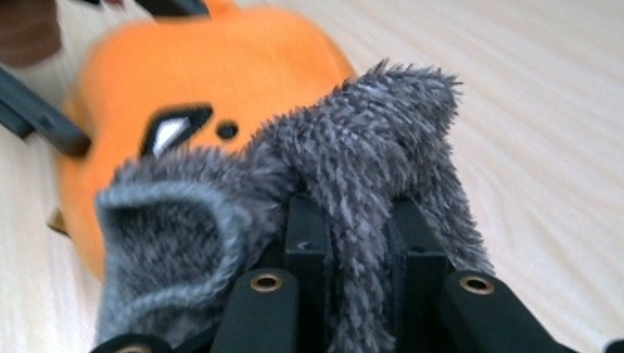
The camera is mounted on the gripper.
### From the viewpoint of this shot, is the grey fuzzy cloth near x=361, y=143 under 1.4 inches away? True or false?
False.

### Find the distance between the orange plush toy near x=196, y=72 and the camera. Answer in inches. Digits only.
5.2

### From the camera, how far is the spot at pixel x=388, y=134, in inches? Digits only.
3.5

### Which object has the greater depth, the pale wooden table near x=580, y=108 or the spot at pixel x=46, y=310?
pale wooden table near x=580, y=108

